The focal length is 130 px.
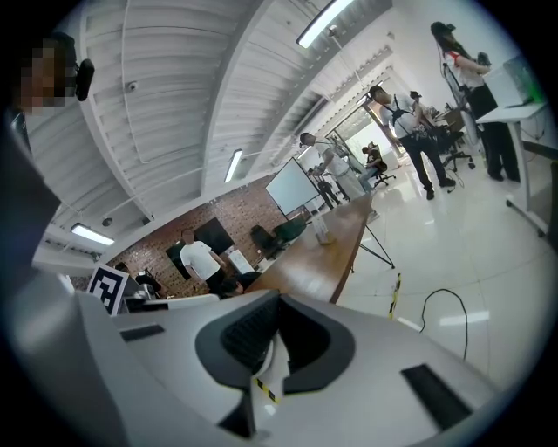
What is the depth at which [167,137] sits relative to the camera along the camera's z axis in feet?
4.674

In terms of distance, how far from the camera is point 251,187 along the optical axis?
4.366 metres

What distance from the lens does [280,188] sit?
3024mm

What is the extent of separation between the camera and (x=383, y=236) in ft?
4.695

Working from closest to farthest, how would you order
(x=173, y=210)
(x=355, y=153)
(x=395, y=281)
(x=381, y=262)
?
1. (x=395, y=281)
2. (x=381, y=262)
3. (x=173, y=210)
4. (x=355, y=153)

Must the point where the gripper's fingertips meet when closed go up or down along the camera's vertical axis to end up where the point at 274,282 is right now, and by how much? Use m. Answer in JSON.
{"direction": "down", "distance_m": 0.261}

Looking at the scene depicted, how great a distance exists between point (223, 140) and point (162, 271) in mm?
3265

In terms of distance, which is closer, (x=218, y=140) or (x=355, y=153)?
(x=218, y=140)

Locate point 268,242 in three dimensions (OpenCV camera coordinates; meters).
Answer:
(-0.275, 0.625, 3.799)

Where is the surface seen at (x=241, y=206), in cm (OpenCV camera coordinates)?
(-112.8, -44.8, 396.6)

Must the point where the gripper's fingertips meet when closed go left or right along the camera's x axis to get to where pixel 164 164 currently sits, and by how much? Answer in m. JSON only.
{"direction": "left", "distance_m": 2.032}

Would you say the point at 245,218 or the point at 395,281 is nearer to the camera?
the point at 395,281

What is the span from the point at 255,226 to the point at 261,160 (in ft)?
7.545

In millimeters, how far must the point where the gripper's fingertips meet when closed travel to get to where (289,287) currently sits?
463

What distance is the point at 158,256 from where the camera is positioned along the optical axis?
2385mm

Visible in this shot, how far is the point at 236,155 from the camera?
248.9 centimetres

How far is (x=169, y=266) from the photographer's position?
2.469m

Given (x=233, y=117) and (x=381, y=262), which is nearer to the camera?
(x=381, y=262)

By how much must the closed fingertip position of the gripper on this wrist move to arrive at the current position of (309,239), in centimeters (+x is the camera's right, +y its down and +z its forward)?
(22.1, 7.4, 76.2)

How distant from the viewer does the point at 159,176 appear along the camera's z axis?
1.926 metres

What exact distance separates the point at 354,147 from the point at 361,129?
754mm

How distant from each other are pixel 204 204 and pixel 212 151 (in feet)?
5.034

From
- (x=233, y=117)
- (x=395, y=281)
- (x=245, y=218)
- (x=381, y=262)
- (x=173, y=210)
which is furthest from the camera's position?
(x=245, y=218)

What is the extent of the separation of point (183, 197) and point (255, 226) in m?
2.213

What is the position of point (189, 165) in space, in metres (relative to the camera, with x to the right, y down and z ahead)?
(-1.858, -1.163, 2.326)

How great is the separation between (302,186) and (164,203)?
3.346 metres

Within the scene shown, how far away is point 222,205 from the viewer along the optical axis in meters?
3.663
